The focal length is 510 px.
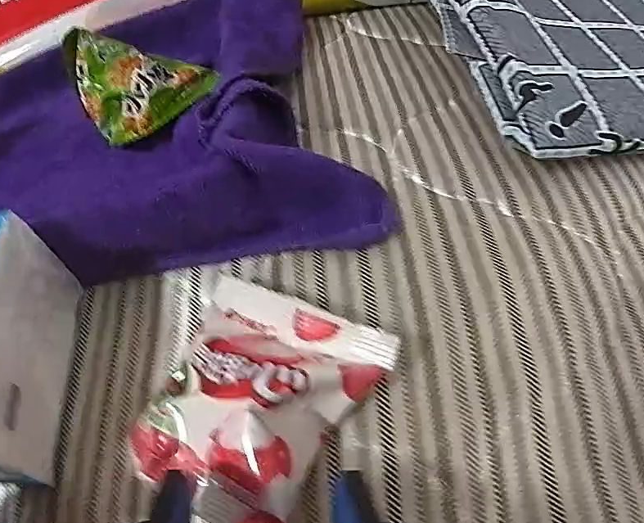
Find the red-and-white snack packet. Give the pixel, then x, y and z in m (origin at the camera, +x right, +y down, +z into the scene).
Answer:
(263,412), at (-0.016, 0.041, 0.133)

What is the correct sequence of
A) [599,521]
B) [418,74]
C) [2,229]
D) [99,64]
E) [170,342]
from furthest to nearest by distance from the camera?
[418,74]
[99,64]
[170,342]
[2,229]
[599,521]

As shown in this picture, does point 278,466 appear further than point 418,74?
No

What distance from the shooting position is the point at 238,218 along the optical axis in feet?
0.589

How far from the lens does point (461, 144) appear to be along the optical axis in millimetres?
221

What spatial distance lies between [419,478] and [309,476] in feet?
0.104

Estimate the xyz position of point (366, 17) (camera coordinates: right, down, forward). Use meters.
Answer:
(0.034, -0.171, 0.321)

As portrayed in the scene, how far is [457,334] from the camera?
6.26 inches

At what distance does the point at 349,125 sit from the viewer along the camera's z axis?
239 mm

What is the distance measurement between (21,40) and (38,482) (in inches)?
12.90

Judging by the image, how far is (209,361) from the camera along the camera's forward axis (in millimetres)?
147

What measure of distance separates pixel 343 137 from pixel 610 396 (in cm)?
16.0

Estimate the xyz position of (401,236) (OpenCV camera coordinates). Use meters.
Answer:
(0.030, -0.010, 0.189)

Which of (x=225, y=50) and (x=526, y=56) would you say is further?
(x=225, y=50)

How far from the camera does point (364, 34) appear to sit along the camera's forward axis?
12.06 inches

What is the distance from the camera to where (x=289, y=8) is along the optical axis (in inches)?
11.34

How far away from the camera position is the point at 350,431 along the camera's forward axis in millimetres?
143

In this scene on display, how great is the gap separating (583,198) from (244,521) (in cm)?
17.7
